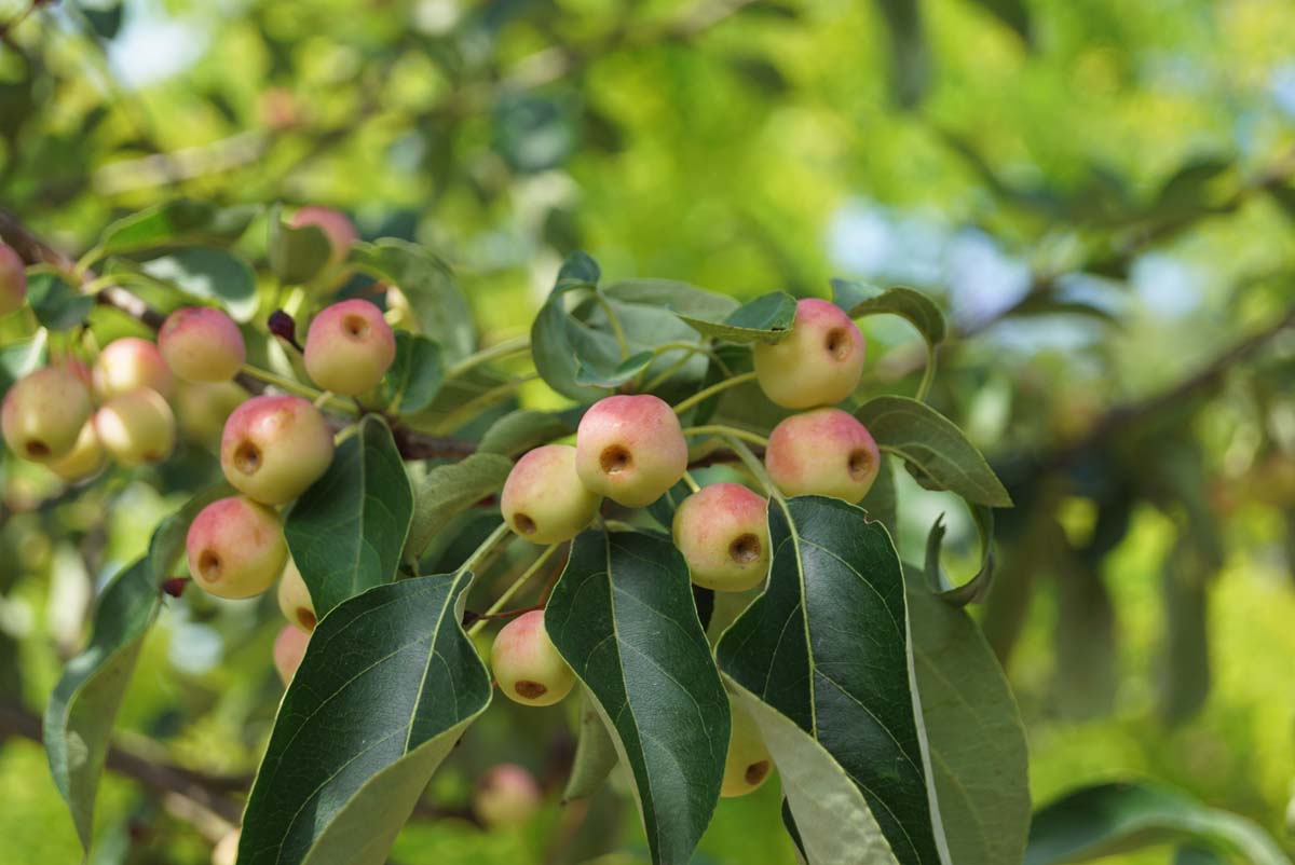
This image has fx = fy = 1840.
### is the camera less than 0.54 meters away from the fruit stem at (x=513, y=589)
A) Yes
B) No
A

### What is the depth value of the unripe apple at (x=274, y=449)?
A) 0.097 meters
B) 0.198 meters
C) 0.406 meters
C

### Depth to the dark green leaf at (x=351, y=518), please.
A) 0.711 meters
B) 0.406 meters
B

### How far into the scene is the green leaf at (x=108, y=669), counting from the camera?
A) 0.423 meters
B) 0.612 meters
A

